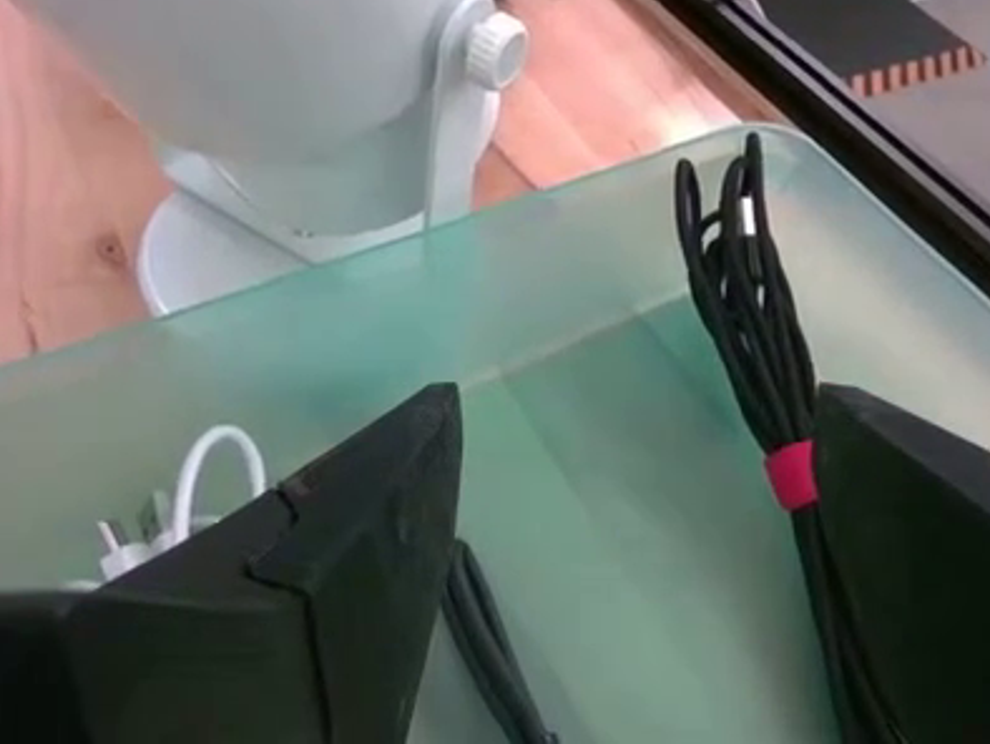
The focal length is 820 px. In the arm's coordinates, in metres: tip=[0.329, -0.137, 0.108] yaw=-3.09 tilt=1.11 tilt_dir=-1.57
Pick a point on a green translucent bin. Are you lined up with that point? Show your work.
Green translucent bin: pixel (528, 292)
Going straight down, the gripper lands at: (571, 704)
Offset right in the image ≈ -0.017 m
Offset up in the image ≈ 0.107 m
Image right, in the arm's axes = (cos(yaw), sin(yaw)) = (cos(-3.09), sin(-3.09)) = (-0.999, -0.052)
Image up, in the arm's axes = (-sin(yaw), cos(yaw)) = (0.052, -0.999)
Move = offset right · image right + offset up · image up = -0.017 · (-0.999, -0.052) + 0.107 · (0.052, -0.999) = (0.023, -0.106) m
New position = tip + move = (0.329, -0.137) + (0.023, -0.106) = (0.352, -0.243) m
Distance to move = √(0.023² + (-0.106)²) = 0.108 m
Lined up (within 0.02 m)? 0.108 ≥ 0.02, so no
